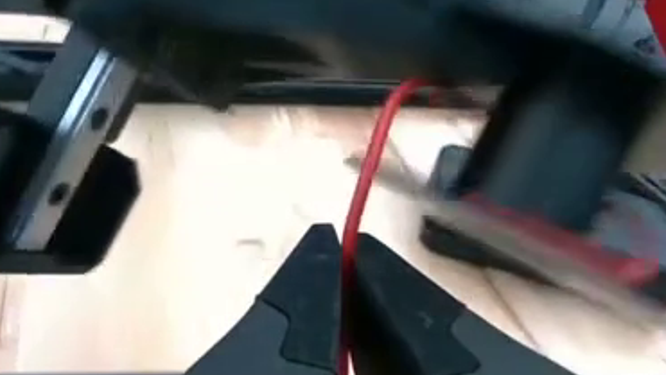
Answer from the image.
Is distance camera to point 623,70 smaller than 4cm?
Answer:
No
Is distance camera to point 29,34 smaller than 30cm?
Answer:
No
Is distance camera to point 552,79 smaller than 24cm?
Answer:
Yes
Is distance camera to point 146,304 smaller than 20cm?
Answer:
No
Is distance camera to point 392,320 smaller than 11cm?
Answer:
Yes
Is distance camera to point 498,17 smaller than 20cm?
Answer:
Yes
